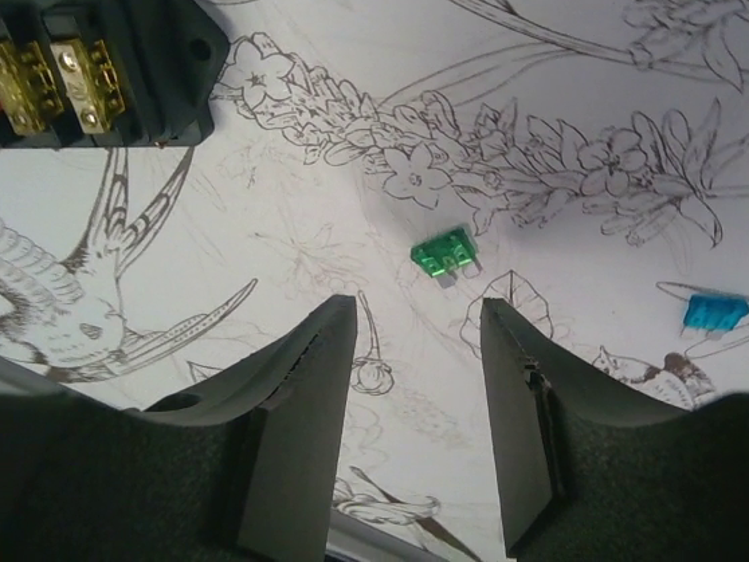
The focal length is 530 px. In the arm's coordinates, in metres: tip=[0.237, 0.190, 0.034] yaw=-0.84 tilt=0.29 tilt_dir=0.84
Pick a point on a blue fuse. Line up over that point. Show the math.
Blue fuse: at (714, 314)
Where the gripper would land: (411, 252)
Offset right in the image ~ 0.102 m
Offset up in the image ~ -0.022 m
Image right, in the arm's axes = (cos(yaw), sin(yaw)) = (cos(-0.84), sin(-0.84)) = (0.667, -0.745)
Image up, in the arm's axes = (-sin(yaw), cos(yaw)) = (0.745, 0.667)
Move = offset right * image right + offset up * image up = 0.102 * (0.667, -0.745) + (-0.022) * (0.745, 0.667) = (0.052, -0.091) m
New position = tip + move = (0.237, 0.190) + (0.052, -0.091) = (0.289, 0.099) m
Length of the move = sqrt(0.052**2 + (-0.091)**2) = 0.105 m
Lined up before moving (within 0.02 m)? 0.105 >= 0.02, so no
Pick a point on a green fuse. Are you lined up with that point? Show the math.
Green fuse: at (446, 252)
Where the gripper would land: (411, 252)
Offset right in the image ~ 0.011 m
Offset up in the image ~ 0.001 m
Image right, in the arm's axes = (cos(yaw), sin(yaw)) = (cos(-0.84), sin(-0.84)) = (0.667, -0.745)
Image up, in the arm's axes = (-sin(yaw), cos(yaw)) = (0.745, 0.667)
Move = offset right * image right + offset up * image up = 0.011 * (0.667, -0.745) + 0.001 * (0.745, 0.667) = (0.008, -0.008) m
New position = tip + move = (0.237, 0.190) + (0.008, -0.008) = (0.245, 0.182) m
Length of the move = sqrt(0.008**2 + (-0.008)**2) = 0.011 m
Lined up (within 0.02 m)? 0.011 < 0.02, so yes
